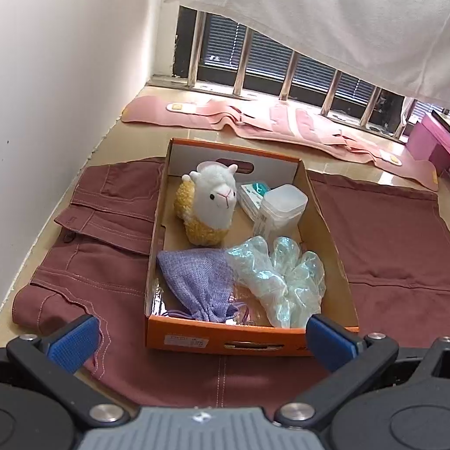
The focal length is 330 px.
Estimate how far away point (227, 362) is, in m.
0.335
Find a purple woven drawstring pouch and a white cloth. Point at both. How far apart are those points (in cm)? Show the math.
Purple woven drawstring pouch: pixel (199, 275), depth ≈ 35.1 cm
White cloth: pixel (413, 18), depth ≈ 54.0 cm
Offset in the image plane ≈ 77.4 cm
Depth offset = 54.0 − 35.1 = 18.9 cm
Total distance = √(offset in the image plane² + depth offset²) = √(77.4² + 18.9²) = 79.7 cm
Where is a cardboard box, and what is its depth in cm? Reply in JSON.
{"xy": [175, 334], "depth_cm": 29.6}
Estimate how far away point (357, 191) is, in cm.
60.2
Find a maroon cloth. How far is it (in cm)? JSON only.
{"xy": [415, 293], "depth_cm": 44.2}
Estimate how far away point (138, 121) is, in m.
0.681
